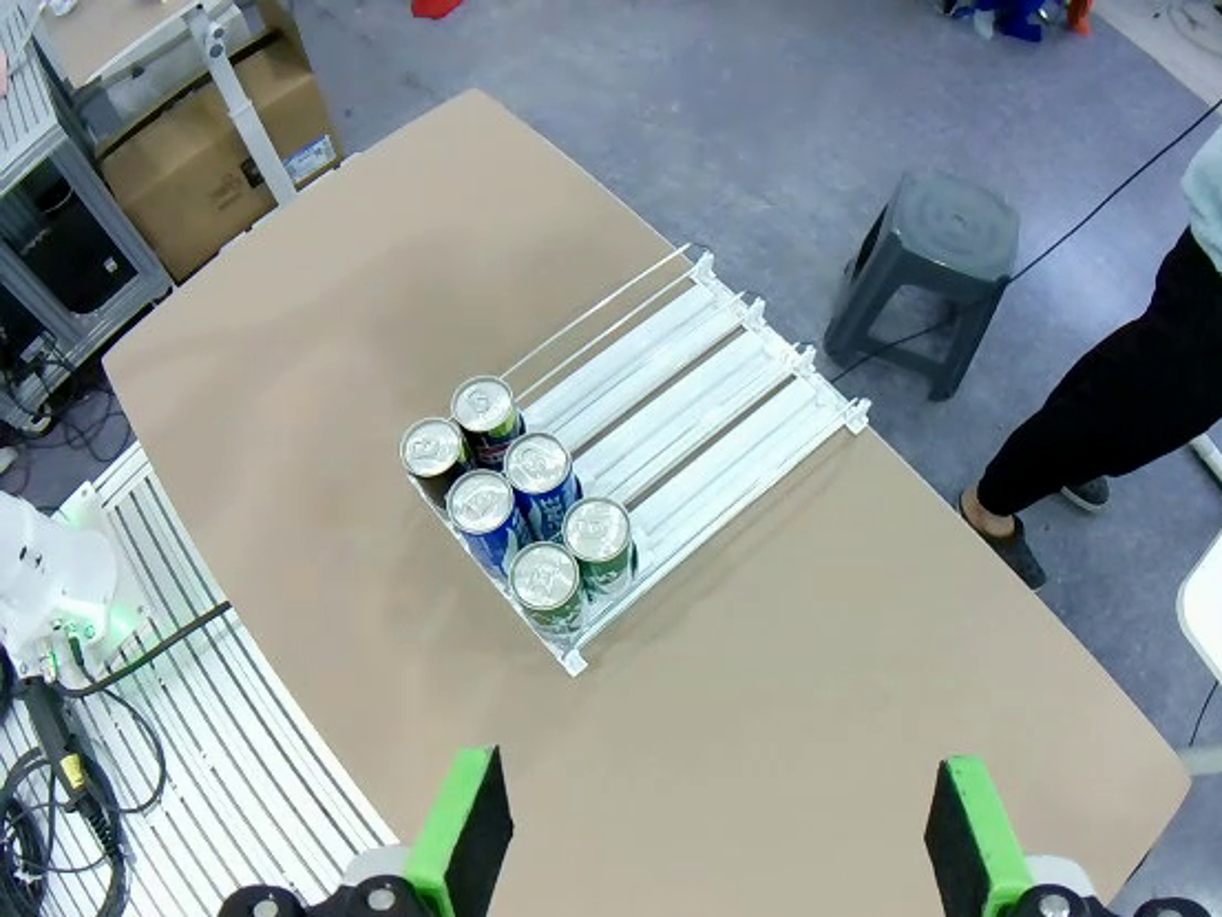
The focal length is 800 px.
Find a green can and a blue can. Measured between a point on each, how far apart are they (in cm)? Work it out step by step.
Green can: at (597, 520), depth ≈ 58.8 cm
Blue can: at (538, 462), depth ≈ 59.8 cm
Gap in the image plane ≈ 6.5 cm
Depth gap = 59.8 − 58.8 = 1.0 cm
Distance = √(gap in the image plane² + depth gap²) = √(6.5² + 1.0²) = 6.6 cm
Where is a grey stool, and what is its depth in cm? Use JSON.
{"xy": [944, 233], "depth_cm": 143.6}
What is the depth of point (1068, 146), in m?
2.095
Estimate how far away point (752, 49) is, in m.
2.080
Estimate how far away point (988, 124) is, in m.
2.080
